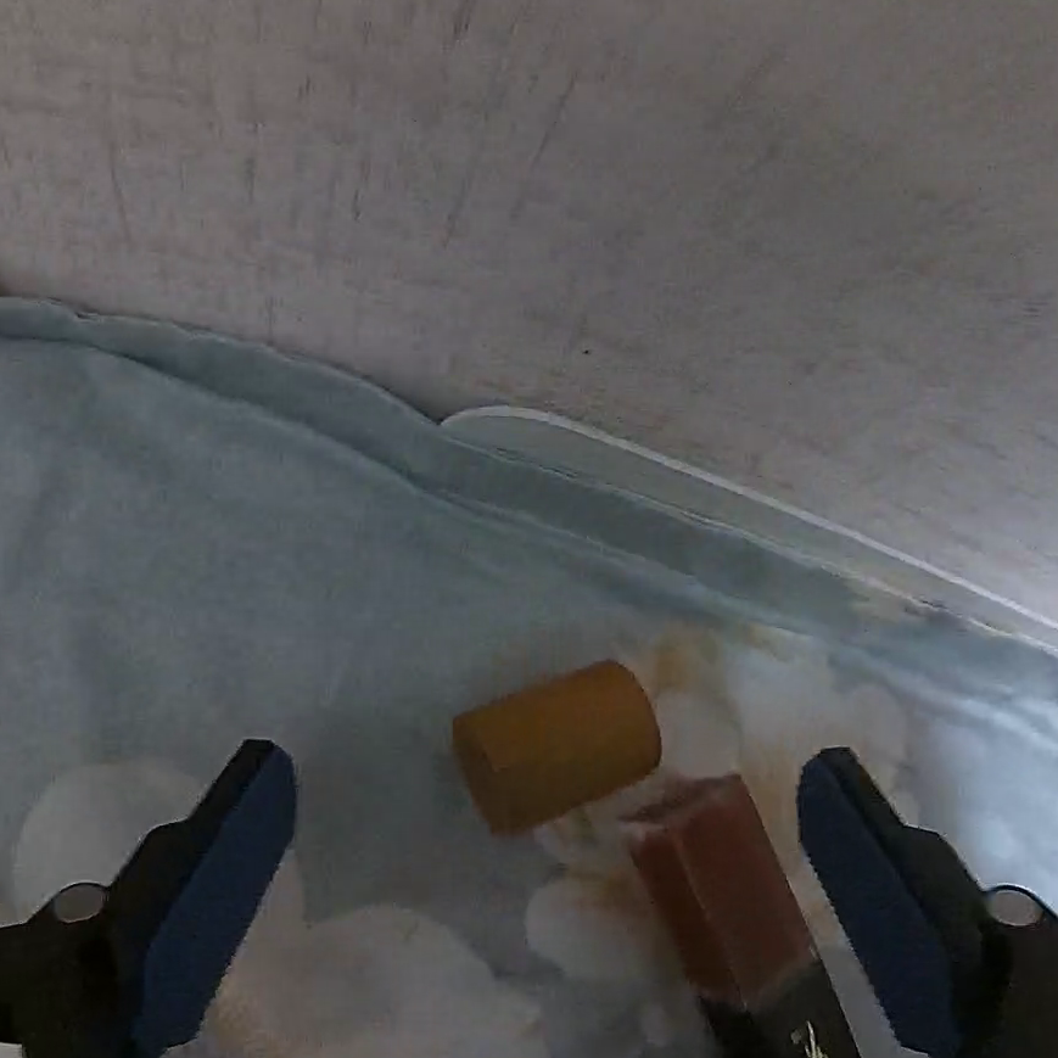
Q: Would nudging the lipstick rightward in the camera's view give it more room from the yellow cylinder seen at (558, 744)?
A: yes
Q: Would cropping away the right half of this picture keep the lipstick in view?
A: no
